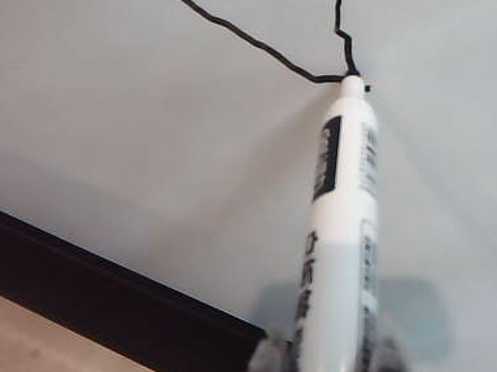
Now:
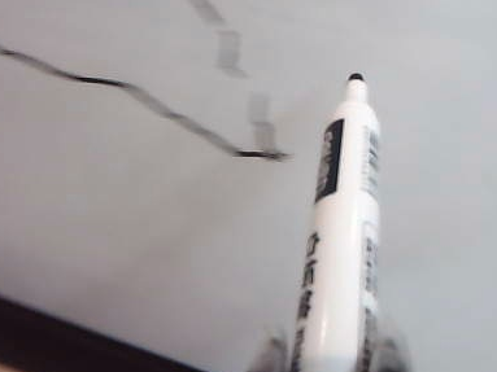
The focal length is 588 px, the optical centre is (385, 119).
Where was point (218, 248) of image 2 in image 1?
[277, 198]
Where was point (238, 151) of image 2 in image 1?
[299, 74]
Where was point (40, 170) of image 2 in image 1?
[56, 88]
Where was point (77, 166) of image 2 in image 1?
[97, 85]
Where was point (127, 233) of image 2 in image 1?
[166, 172]
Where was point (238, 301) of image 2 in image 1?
hidden
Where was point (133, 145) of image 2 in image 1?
[162, 61]
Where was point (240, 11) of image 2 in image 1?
out of view
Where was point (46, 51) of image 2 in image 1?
out of view
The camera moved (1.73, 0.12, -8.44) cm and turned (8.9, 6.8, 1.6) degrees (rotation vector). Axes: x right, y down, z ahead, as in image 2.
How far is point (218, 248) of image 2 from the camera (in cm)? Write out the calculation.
Same point in image 1: (277, 198)
Lens distortion: small
With the camera's turn undone = (277, 198) rotated by (-8.9, -6.8, -1.6) degrees = (201, 302)
Parallax in y = 302 - 248 = 54 px
Pixels from centre = 302 - 119 = 183 px
Depth = (focal length * move down - pixels from centre * move ahead) / parallax = (588 * 0.12 - 183 * (-8.44)) / 54 = (70.56 - (-1544.52)) / 54 = 1615.08 / 54 = 29.9 cm
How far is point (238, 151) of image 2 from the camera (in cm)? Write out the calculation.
Same point in image 1: (299, 74)
Lens distortion: small
With the camera's turn undone = (299, 74) rotated by (-8.9, -6.8, -1.6) degrees = (226, 169)
Parallax in y = 169 - 151 = 18 px
Pixels from centre = 169 - 119 = 50 px
Depth = (focal length * move down - pixels from centre * move ahead) / parallax = (588 * 0.12 - 50 * (-8.44)) / 18 = (70.56 - (-422)) / 18 = 492.56 / 18 = 27.4 cm
